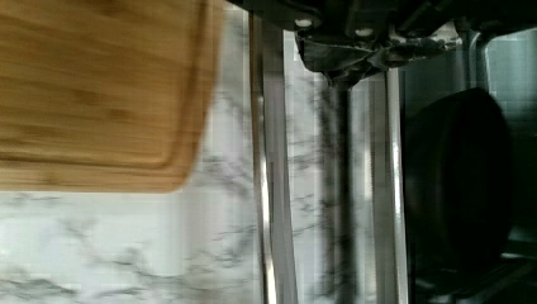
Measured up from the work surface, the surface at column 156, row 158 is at 2.0 cm.
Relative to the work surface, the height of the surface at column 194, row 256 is 0.0 cm.
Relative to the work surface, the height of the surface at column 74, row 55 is 2.1 cm.
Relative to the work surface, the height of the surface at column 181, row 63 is 2.0 cm.
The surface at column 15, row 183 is 1.9 cm above the work surface.
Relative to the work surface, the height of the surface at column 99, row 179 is 2.0 cm.
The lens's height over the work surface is 24.5 cm.
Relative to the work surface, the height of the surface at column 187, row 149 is 2.1 cm.
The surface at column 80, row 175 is 2.0 cm above the work surface.
